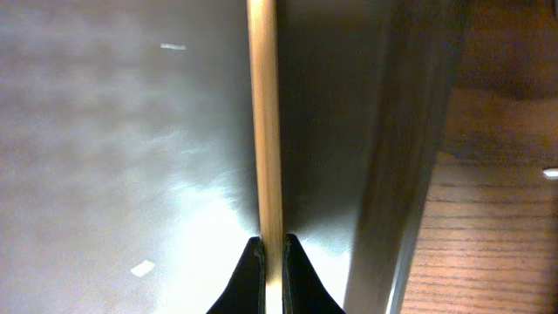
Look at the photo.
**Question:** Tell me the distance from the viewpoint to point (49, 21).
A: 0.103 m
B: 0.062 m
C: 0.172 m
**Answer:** A

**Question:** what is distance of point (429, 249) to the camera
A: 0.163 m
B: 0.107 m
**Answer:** B

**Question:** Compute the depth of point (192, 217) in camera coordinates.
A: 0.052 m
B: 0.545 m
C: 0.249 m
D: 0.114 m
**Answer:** D

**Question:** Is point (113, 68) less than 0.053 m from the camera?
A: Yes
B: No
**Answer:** B

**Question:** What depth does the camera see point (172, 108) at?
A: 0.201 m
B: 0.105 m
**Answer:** B

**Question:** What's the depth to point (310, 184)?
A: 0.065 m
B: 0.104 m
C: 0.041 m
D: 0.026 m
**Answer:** B

